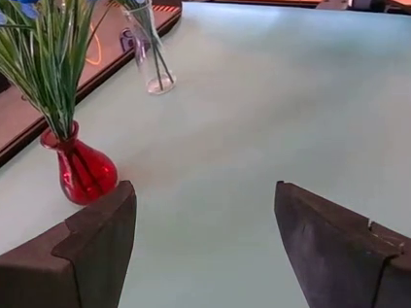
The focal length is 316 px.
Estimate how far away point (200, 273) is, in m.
0.295
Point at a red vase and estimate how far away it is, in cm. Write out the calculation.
Location: (84, 170)
Edges: (59, 171), (100, 151)
Size in the image = sqrt((100 - 59)**2 + (171 - 151)**2) = 46 px
Physical size ~ 5.1 cm
Distance = focal length * physical size / size in the image = 316 * 5.1 / 46 = 35.0 cm
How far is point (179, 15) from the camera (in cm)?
71.4
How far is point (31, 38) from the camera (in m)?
0.254
